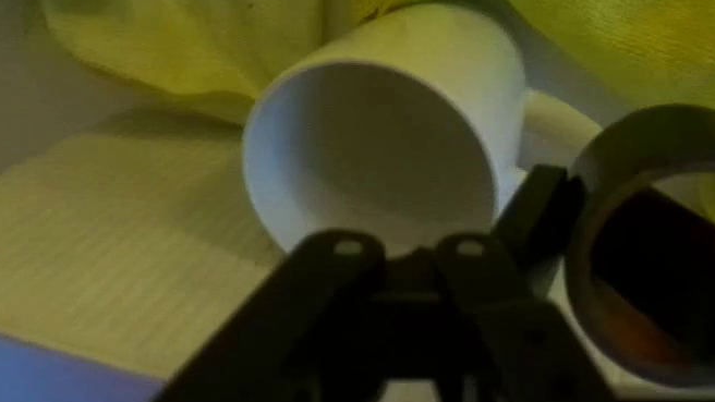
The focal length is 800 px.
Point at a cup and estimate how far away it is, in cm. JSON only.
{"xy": [388, 124], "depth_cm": 27.7}
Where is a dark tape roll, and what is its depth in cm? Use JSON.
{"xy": [674, 141], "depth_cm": 15.1}
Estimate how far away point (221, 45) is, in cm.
34.2
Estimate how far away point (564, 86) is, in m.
0.314
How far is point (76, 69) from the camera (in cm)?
38.8
